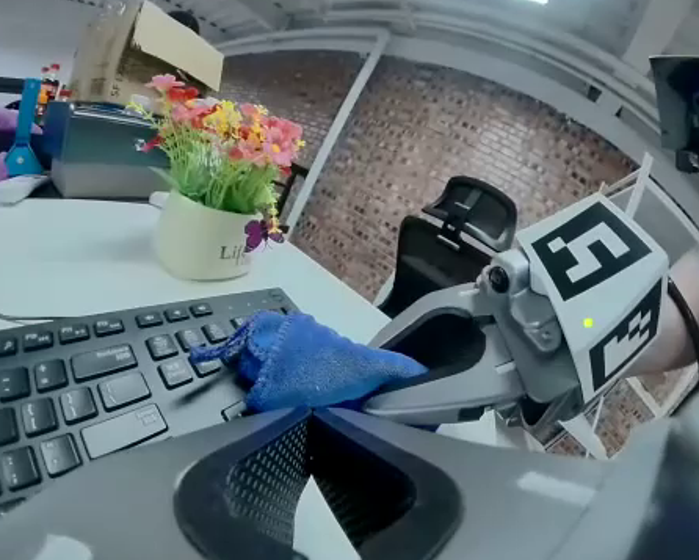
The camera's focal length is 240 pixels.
closest to lens, the spot at pixel 215,240 or the spot at pixel 513,383 - the spot at pixel 513,383
range the spot at pixel 289,425 to the spot at pixel 143,330 - 10.3 centimetres
nearest pick (the spot at pixel 475,130, the spot at pixel 132,425) - the spot at pixel 132,425
depth reading for the spot at pixel 143,330 - 10.4 centimetres
the spot at pixel 475,130 → the spot at pixel 132,425 length - 231.3 centimetres
the spot at pixel 395,350 depth - 17.5 centimetres
